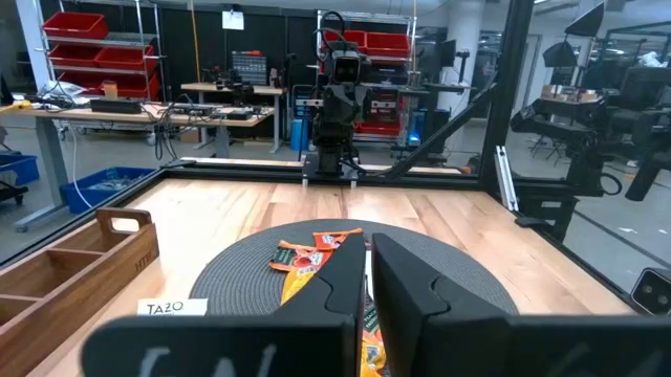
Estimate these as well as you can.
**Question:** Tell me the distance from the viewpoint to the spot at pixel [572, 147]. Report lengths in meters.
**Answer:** I'd estimate 0.776 meters.

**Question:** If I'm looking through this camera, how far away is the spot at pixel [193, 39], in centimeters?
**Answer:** Roughly 432.1 centimeters.

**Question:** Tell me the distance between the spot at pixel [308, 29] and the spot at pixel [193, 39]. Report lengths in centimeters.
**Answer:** ~148.3 centimeters

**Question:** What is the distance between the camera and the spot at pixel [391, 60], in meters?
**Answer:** I'd estimate 4.139 meters.

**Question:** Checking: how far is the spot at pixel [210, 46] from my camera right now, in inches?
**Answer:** 172.7 inches.

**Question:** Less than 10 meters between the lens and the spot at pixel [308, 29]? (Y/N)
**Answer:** Y

